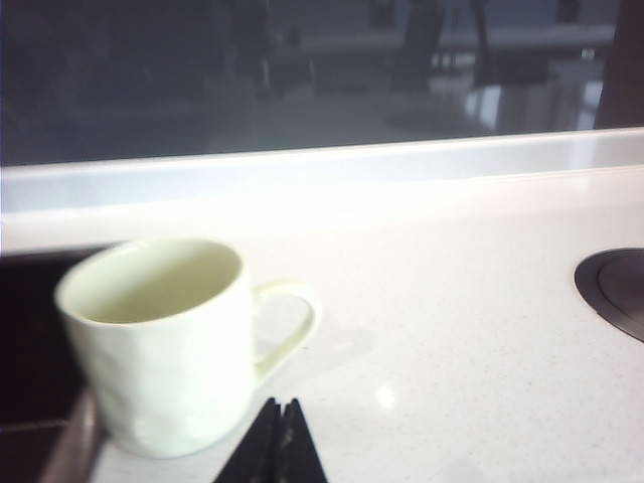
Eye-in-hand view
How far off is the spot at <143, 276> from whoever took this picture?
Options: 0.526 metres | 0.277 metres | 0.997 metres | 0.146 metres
0.277 metres
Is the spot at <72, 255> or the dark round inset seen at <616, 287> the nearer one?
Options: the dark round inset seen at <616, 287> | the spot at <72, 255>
the dark round inset seen at <616, 287>
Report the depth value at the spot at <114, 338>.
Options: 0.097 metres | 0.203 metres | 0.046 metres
0.203 metres
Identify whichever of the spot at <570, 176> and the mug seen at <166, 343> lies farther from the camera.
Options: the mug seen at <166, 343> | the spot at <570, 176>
the spot at <570, 176>
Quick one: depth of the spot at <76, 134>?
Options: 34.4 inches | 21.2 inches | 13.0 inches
21.2 inches
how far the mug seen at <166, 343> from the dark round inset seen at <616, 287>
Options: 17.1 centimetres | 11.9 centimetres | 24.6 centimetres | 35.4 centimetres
35.4 centimetres
